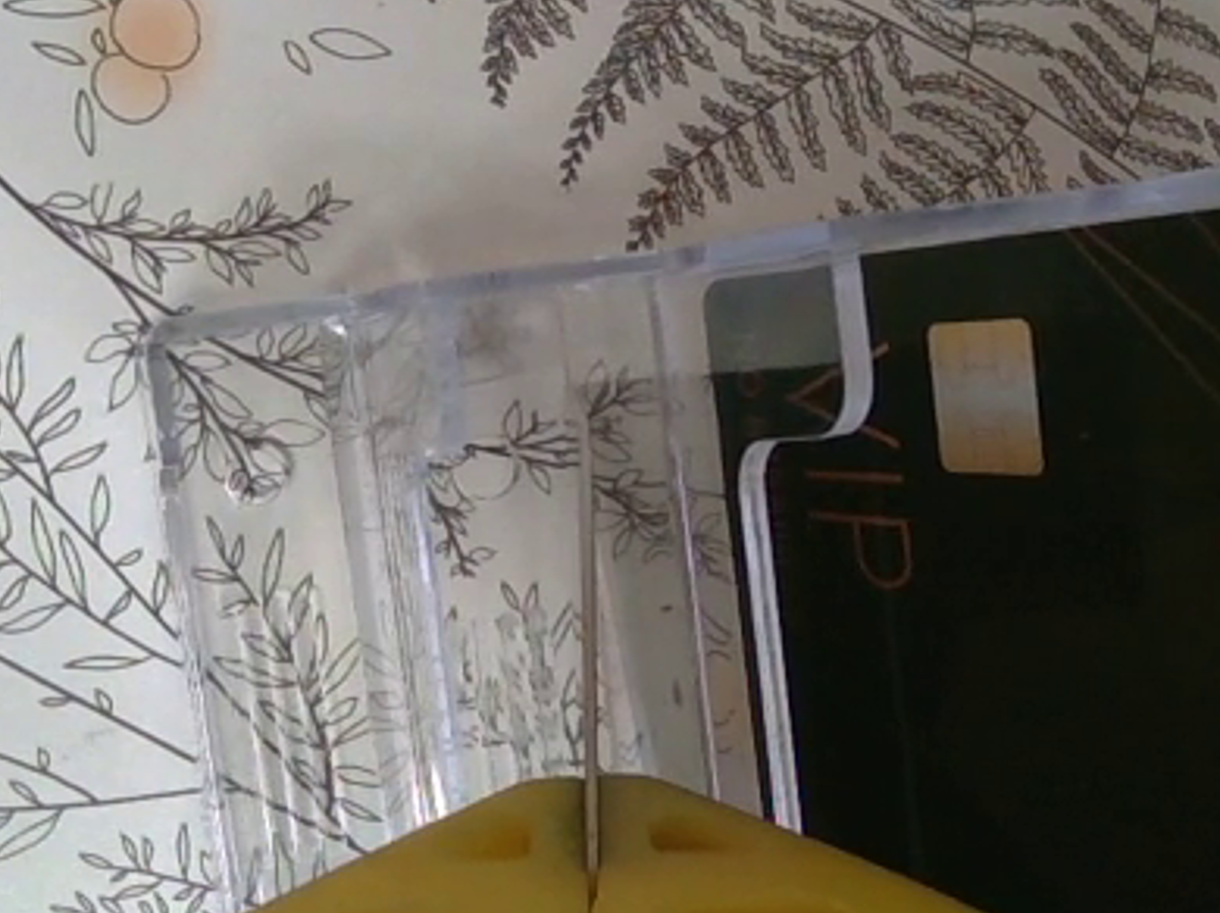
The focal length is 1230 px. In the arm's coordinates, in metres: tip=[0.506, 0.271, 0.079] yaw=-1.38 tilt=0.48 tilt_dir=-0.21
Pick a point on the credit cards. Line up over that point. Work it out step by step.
Credit cards: at (1096, 655)
Where the gripper would land: (484, 662)
Gap right in the picture: about 0.030 m
Gap up in the picture: about 0.017 m
Picture right, in the arm's axes = (cos(yaw), sin(yaw)) = (cos(-1.38), sin(-1.38)) = (0.190, -0.982)
Picture up, in the arm's axes = (-sin(yaw), cos(yaw)) = (0.982, 0.190)
Move = gap right * picture right + gap up * picture up = 0.030 * (0.190, -0.982) + 0.017 * (0.982, 0.190) = (0.022, -0.026) m
New position = tip + move = (0.506, 0.271) + (0.022, -0.026) = (0.528, 0.245) m
Length of the move = sqrt(0.022^2 + (-0.026)^2) = 0.034 m
Already lined up (within 0.02 m)? 0.034 >= 0.02, so no
